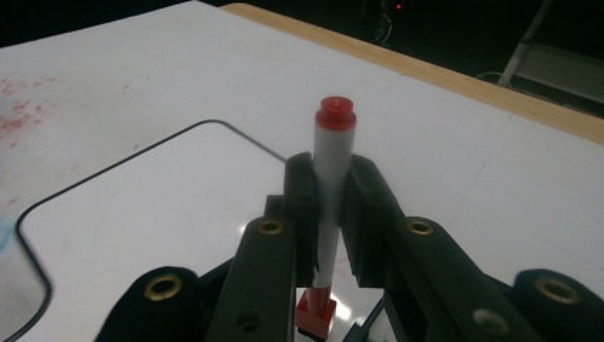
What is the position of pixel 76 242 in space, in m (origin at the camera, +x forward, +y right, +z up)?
(0.182, -0.133, -0.042)

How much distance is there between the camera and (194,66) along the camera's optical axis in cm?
35.7

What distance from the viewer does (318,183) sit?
9.3cm

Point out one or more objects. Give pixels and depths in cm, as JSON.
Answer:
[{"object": "white marker", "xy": [331, 177], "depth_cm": 9.1}]

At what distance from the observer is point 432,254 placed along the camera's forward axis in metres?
0.063

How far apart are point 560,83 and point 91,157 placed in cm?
164.7

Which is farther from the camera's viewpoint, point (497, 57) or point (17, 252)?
point (497, 57)

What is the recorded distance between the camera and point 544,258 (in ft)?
0.622

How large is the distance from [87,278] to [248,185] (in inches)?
4.20

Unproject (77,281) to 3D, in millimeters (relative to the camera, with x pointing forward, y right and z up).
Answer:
(165, -120, -59)

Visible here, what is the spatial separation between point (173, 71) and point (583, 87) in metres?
1.568

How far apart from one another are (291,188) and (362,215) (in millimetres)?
20

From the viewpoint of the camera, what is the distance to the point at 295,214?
3.07 inches

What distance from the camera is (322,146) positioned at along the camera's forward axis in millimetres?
87

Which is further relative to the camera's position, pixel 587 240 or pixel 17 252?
pixel 587 240

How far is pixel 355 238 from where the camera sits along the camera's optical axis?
0.269 ft

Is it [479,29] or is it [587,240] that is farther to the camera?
[479,29]

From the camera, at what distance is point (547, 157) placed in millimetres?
262
